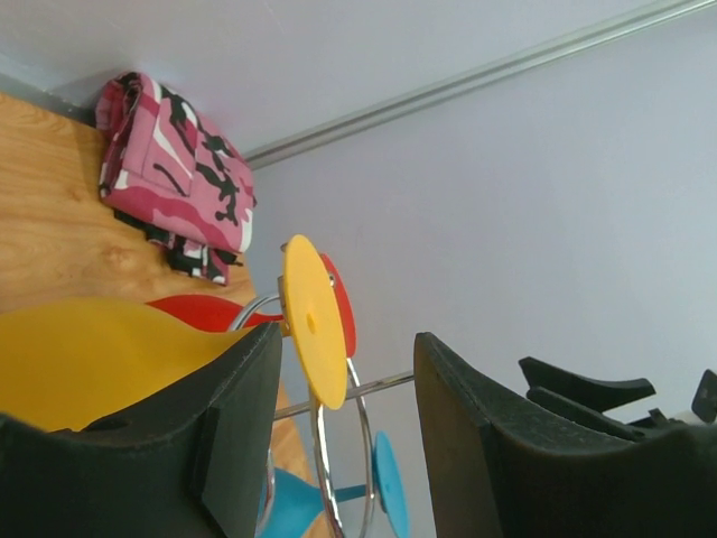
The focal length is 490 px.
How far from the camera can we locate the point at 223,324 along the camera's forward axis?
0.333m

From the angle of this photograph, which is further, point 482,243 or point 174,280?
point 482,243

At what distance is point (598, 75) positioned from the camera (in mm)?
828

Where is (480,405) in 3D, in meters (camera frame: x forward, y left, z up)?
(0.085, -0.021, -0.024)

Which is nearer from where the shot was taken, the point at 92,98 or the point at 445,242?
the point at 92,98

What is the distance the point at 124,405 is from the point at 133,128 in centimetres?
39.5

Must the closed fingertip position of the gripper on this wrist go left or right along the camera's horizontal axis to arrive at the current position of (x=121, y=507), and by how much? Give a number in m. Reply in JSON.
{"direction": "left", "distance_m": 0.022}

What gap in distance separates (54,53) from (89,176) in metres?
0.119

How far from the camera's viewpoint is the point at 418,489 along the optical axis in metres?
0.897

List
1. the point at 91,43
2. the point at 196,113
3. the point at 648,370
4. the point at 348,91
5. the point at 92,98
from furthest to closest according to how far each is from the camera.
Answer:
the point at 648,370 → the point at 348,91 → the point at 196,113 → the point at 92,98 → the point at 91,43

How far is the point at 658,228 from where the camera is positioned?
0.819 meters

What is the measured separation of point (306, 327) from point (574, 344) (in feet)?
2.531

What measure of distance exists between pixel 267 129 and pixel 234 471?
795 millimetres

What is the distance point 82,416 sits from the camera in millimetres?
188

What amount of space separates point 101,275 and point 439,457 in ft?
1.521

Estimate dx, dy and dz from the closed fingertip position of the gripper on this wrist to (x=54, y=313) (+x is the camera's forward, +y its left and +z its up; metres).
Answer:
(0.062, 0.132, 0.000)

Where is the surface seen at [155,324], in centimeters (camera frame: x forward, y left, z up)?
(21.4, 9.1, -2.5)

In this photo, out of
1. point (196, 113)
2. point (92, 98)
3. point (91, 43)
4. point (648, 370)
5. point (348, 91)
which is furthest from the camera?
point (648, 370)

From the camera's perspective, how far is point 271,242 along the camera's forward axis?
0.922 m

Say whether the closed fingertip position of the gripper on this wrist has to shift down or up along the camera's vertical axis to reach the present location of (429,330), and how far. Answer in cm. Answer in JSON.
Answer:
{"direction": "down", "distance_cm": 9.1}

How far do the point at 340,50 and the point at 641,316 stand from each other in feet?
2.142

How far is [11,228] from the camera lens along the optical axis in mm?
382

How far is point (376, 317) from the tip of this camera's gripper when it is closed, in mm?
751

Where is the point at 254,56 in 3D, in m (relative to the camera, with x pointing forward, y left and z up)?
(0.573, 0.124, 0.253)

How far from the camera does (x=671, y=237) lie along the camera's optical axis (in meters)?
0.817

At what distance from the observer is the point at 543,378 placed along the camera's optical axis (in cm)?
45.9

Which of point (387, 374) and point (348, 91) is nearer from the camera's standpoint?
point (348, 91)
